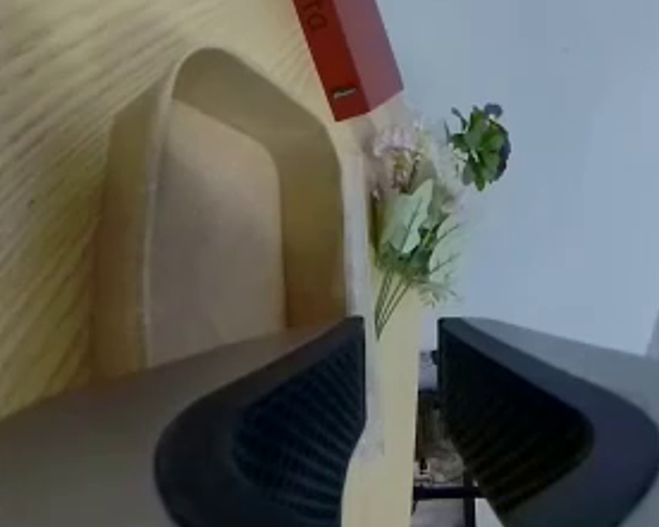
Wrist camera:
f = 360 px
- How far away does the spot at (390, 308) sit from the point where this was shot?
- 33.2cm
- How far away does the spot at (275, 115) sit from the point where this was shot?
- 17.2cm
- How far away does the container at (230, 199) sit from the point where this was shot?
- 17.5cm
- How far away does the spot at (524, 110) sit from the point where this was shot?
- 52.8cm
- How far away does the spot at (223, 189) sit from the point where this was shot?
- 17.1cm
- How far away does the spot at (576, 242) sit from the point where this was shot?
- 79.6cm
